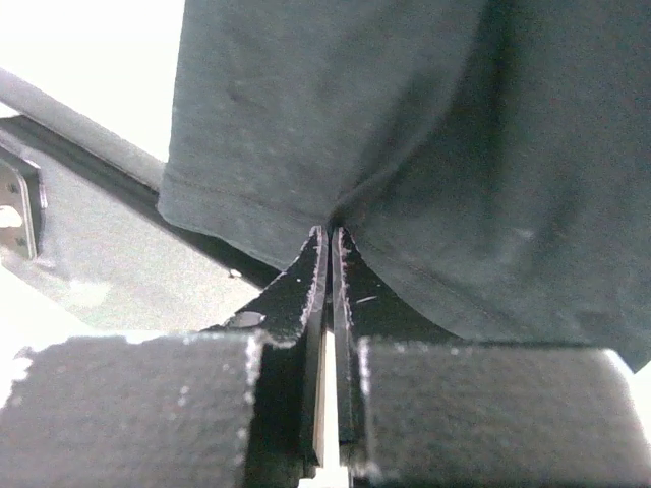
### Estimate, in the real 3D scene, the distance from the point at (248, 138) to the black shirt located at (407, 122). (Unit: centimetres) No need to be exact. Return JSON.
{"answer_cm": 6}

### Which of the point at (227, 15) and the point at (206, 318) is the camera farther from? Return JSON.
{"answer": "point at (206, 318)"}

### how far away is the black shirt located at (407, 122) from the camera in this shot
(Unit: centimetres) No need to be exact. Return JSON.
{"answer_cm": 14}

